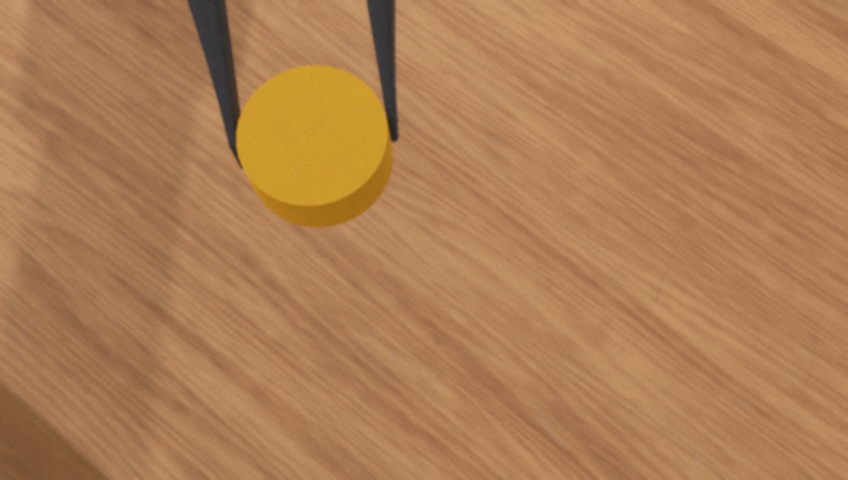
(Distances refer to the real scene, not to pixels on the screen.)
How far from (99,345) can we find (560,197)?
0.237 metres

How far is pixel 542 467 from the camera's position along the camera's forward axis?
0.557m

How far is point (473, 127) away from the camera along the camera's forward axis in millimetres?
627

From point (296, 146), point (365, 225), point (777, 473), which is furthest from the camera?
point (365, 225)

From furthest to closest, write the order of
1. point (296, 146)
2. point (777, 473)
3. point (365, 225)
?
point (365, 225), point (777, 473), point (296, 146)

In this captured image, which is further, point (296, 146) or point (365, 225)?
point (365, 225)

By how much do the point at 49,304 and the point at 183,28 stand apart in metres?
0.166

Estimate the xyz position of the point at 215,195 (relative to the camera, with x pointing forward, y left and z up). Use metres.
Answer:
(0.613, 0.105, 0.022)

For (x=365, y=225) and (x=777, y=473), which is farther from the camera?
(x=365, y=225)

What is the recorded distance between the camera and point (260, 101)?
14.64 inches

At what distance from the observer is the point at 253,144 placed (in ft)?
1.206

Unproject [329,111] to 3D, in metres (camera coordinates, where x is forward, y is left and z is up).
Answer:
(0.369, 0.029, 0.039)

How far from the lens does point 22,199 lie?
61.3 centimetres

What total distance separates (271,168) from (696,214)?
30.3 cm

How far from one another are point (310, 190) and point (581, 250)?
0.864 ft

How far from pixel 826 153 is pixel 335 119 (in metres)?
0.342

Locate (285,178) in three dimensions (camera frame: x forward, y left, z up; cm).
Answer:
(36.3, 4.1, 1.8)

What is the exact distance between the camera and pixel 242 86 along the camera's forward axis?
2.094 ft

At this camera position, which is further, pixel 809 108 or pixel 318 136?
pixel 809 108

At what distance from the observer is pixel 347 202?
36.5 cm

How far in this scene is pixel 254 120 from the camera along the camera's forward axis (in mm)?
370

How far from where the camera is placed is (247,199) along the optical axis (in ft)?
2.009

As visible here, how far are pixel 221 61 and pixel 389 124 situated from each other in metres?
0.057
